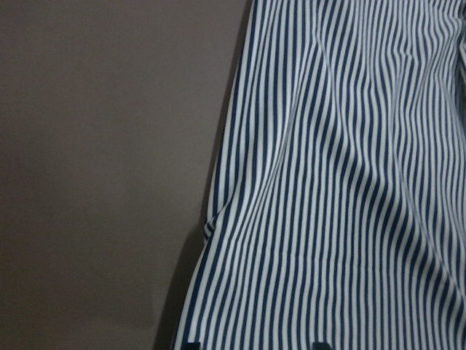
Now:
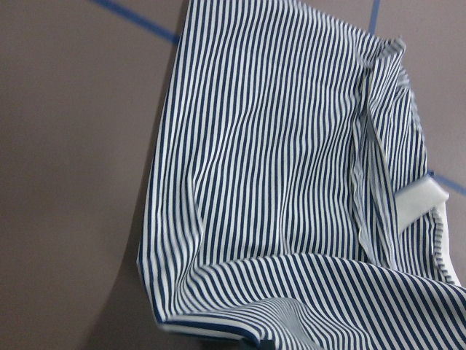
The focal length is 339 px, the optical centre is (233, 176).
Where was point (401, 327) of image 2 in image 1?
out of view
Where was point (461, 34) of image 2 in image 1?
out of view
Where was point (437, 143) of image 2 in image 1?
out of view
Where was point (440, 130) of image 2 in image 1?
out of view
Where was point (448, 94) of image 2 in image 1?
out of view
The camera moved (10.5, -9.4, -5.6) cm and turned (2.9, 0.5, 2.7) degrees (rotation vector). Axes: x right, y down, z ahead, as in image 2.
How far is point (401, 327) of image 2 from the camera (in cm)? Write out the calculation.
In image 1: out of view, so can't triangulate
Estimated depth ≈ 29.8 cm
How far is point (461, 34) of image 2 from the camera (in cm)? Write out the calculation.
In image 1: out of view, so can't triangulate
Estimated depth ≈ 52.3 cm
